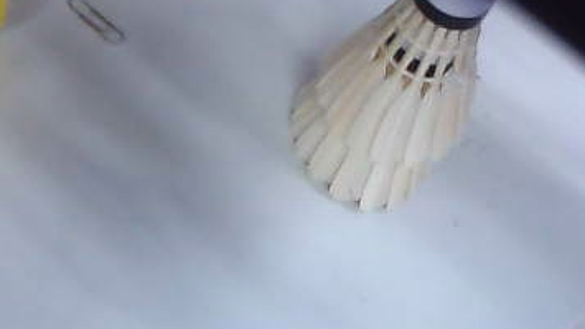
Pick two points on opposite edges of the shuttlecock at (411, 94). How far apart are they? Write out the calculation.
True size ≈ 5.8 cm
Edges: (348, 39), (460, 137)
Apparent size = √((460 - 348)² + (137 - 39)²) = 149 px
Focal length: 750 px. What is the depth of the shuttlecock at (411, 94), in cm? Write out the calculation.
Distance = focal length × true size / apparent size = 750 × 5.8 / 149 = 29.2 cm
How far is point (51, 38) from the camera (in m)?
0.298
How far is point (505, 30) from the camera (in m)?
0.387
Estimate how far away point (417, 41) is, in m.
0.251
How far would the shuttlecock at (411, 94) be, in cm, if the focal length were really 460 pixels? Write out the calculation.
Distance = focal length × true size / apparent size = 460 × 5.8 / 149 = 17.9 cm
